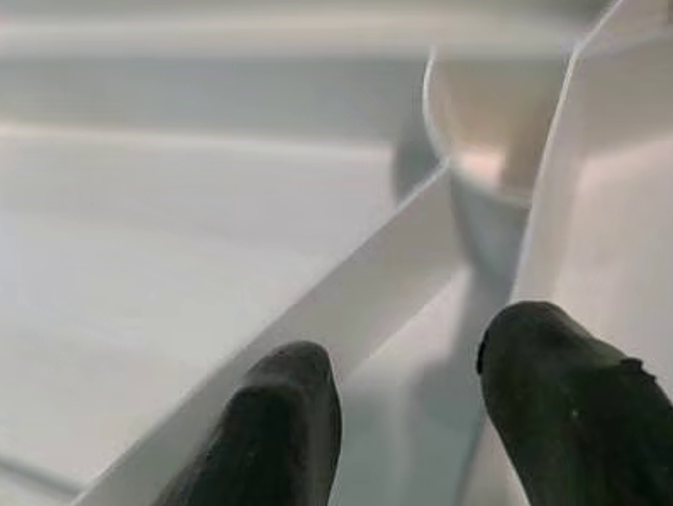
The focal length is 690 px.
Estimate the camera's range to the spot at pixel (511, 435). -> Approx. 3.7 inches
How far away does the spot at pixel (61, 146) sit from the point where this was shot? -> Approx. 9.1 inches
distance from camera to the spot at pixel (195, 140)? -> Approx. 8.1 inches
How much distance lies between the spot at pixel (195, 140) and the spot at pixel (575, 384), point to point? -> Approx. 6.1 inches
